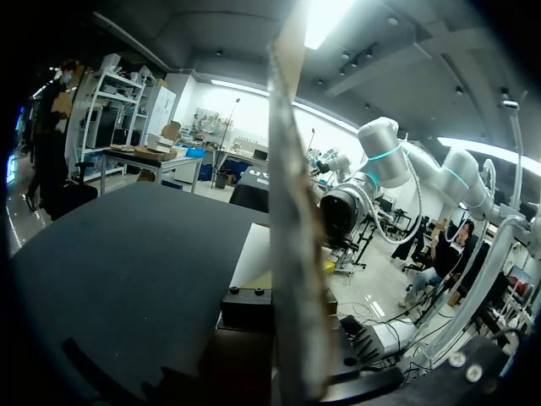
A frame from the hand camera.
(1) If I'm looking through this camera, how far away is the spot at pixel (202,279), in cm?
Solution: Approximately 28.4 cm.
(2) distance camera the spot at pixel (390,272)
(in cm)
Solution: Approximately 219.6 cm.
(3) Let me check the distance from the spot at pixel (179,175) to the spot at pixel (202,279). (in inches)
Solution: They're about 134.8 in apart.
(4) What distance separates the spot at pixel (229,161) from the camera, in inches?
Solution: Somewhere near 155.8 in.
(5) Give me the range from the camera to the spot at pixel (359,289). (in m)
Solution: Looks like 1.641 m.
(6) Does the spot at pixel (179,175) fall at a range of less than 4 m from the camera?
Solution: Yes
